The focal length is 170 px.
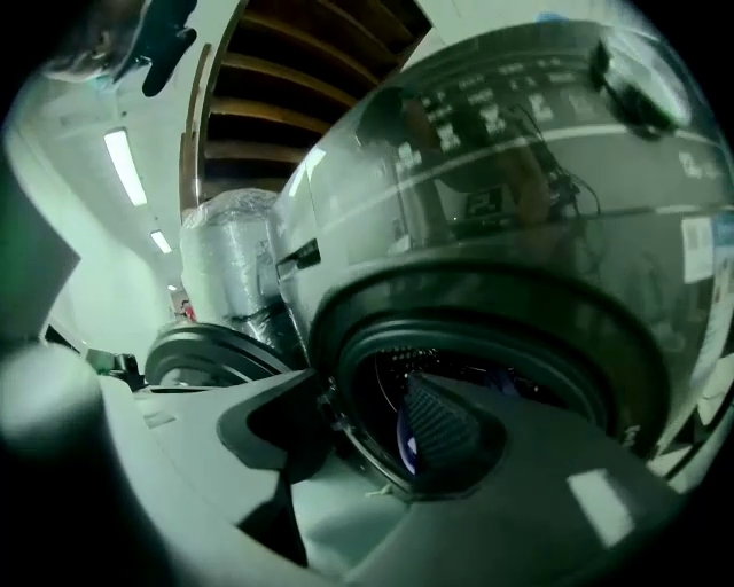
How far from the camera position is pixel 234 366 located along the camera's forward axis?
240 millimetres

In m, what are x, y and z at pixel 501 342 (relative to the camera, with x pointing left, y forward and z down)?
(-0.090, 0.094, 0.035)

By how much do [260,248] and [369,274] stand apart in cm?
51.3

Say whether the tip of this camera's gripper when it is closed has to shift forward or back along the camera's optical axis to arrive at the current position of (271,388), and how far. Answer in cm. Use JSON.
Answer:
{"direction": "back", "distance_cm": 4.4}

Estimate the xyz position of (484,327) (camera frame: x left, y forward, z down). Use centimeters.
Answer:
(-8.3, 10.5, 2.6)

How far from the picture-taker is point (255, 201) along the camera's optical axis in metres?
0.507

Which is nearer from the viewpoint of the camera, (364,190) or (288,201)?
(364,190)

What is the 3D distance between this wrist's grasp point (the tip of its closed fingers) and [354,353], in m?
0.109

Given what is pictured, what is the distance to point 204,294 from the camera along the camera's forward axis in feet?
1.448

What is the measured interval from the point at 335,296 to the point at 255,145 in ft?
4.582

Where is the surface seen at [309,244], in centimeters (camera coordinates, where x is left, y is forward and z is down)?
(6.8, 20.0, -5.4)

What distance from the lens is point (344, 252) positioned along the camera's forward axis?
0.160 meters

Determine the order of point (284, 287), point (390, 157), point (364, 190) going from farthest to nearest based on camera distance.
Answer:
point (284, 287), point (364, 190), point (390, 157)

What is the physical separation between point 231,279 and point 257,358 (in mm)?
348

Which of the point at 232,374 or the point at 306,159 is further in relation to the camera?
the point at 232,374

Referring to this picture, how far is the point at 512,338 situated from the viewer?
9.0 centimetres

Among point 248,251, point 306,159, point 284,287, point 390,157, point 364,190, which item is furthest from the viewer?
point 248,251

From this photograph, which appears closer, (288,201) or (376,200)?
(376,200)

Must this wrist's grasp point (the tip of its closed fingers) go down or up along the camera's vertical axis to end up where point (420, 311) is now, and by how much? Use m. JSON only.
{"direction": "up", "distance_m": 0.035}

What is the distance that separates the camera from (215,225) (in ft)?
1.375

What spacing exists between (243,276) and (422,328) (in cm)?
55.0

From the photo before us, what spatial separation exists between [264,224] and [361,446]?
711 millimetres

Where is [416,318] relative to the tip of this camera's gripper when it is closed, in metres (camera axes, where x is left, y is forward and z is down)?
(-0.050, 0.035, -0.029)

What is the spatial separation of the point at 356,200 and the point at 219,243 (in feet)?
1.786

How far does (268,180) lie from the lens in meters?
1.146

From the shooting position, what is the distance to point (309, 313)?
0.250 metres

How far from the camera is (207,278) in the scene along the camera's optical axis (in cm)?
43.9
